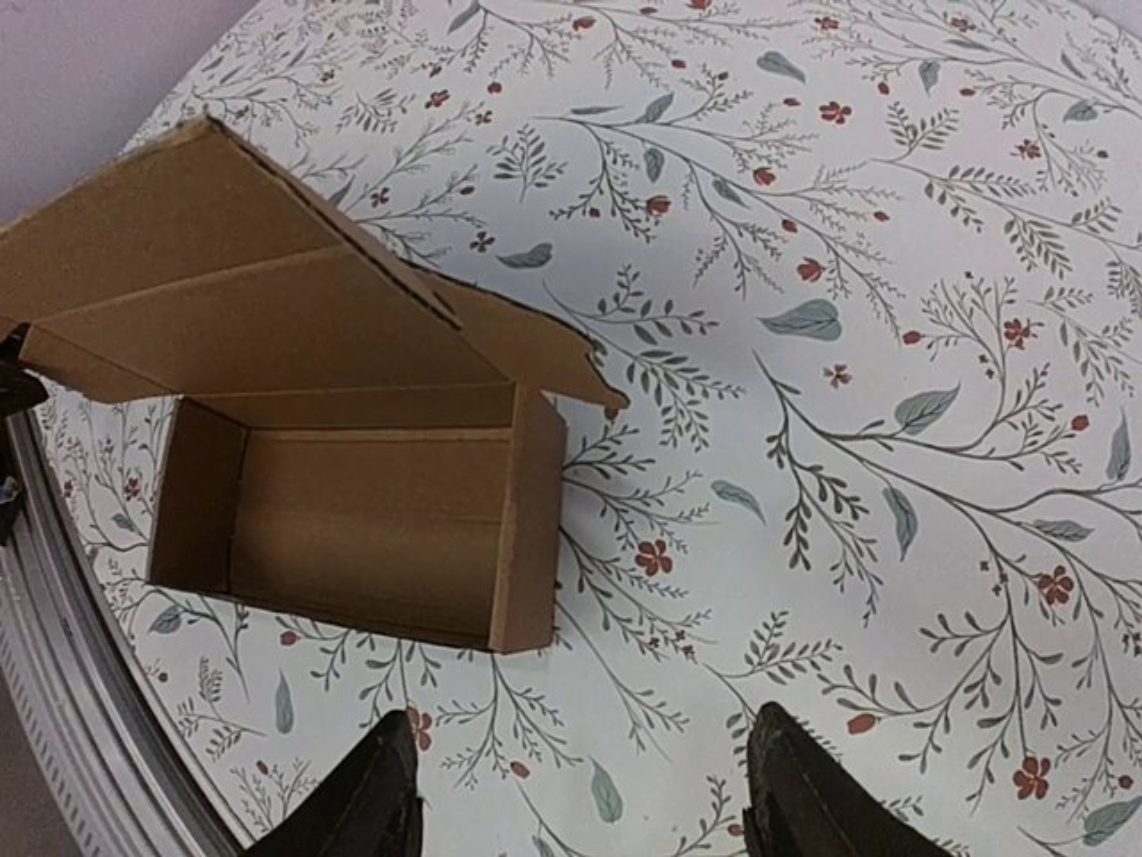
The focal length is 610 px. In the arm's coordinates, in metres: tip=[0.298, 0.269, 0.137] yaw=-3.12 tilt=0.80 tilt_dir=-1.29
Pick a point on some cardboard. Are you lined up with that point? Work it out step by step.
Cardboard: pixel (363, 472)
Spot straight below the gripper: (670, 675)
Gap right in the image ≈ -0.133 m
Gap up in the image ≈ 0.088 m
Image right, in the arm's axes = (cos(yaw), sin(yaw)) = (cos(-3.12), sin(-3.12)) = (-1.000, -0.022)
Image up, in the arm's axes = (-sin(yaw), cos(yaw)) = (0.022, -1.000)
Move = gap right × image right + gap up × image up = -0.133 × (-1.000, -0.022) + 0.088 × (0.022, -1.000) = (0.135, -0.085) m
New position = tip + move = (0.298, 0.269) + (0.135, -0.085) = (0.433, 0.184) m
Length of the move = √(0.135² + (-0.085)²) = 0.160 m
Lined up (within 0.02 m)? 0.160 ≥ 0.02, so no
